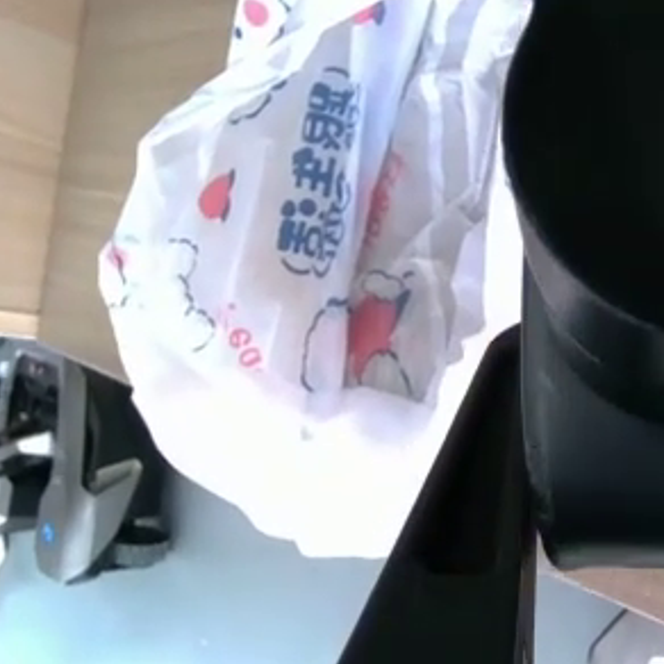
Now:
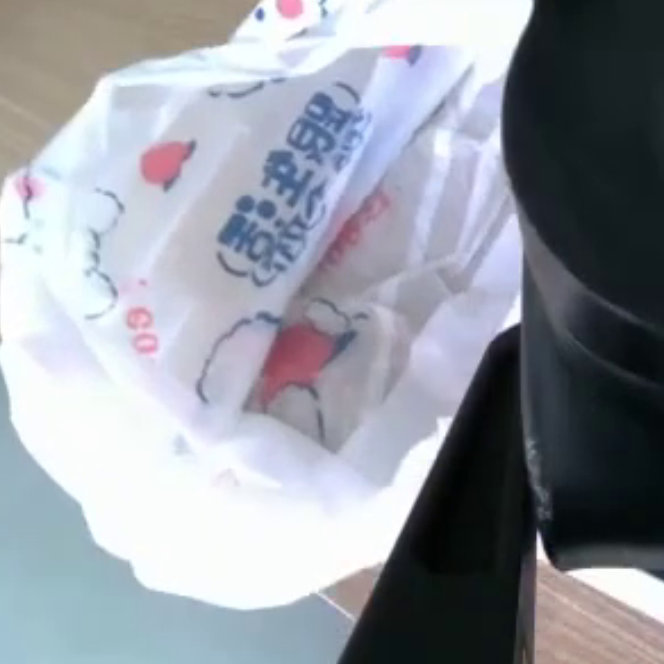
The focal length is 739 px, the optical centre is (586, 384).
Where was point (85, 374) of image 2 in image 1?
[197, 394]
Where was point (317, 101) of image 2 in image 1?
[316, 92]
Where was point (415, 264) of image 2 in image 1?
[438, 210]
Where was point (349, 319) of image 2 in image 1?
[400, 280]
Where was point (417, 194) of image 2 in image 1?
[423, 143]
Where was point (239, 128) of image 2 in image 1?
[264, 143]
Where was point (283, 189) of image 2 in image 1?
[315, 184]
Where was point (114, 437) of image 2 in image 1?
[235, 439]
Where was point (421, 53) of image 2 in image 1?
[385, 8]
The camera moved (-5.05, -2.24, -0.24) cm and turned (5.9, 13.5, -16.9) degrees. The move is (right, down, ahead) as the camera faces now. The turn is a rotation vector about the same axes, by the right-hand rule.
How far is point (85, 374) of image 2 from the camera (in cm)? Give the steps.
In image 1: (197, 394)
Lens distortion: small
With the camera's turn undone = (197, 394) rotated by (-5.9, -13.5, 16.9) degrees = (-53, 316)
Shift in x = -53 - 85 = -138 px
Pixels from centre = -53 - 586 = -639 px
Depth = (focal length · move right - pixels from centre · move ahead) / shift = (739 · (-5.05) - (-639) · (-0.24)) / (-138) = (-3731.95 - 153.36) / (-138) = -3885.31 / (-138) = 28.2 cm
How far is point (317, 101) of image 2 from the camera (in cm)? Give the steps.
In image 1: (316, 92)
Lens distortion: small
With the camera's turn undone = (316, 92) rotated by (-5.9, -13.5, 16.9) degrees = (213, 55)
Shift in x = 213 - 317 = -104 px
Pixels from centre = 213 - 586 = -373 px
Depth = (focal length · move right - pixels from centre · move ahead) / shift = (739 · (-5.05) - (-373) · (-0.24)) / (-104) = (-3731.95 - 89.52) / (-104) = -3821.47 / (-104) = 36.7 cm
